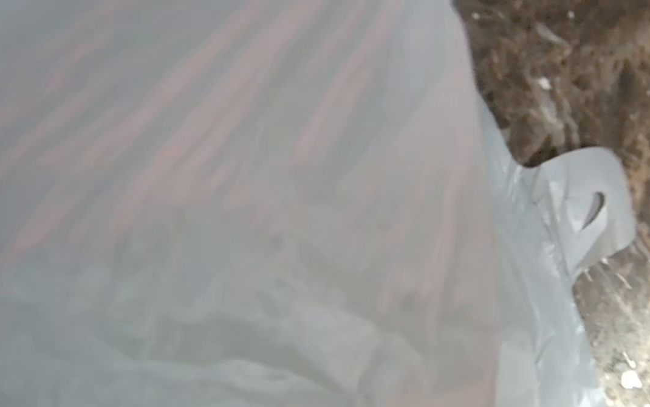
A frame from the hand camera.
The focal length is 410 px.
lens-to-point at [568, 280] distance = 11.5cm
the point at [588, 64] z distance from camera = 11.4cm
the point at [649, 73] distance from lens = 10.7cm
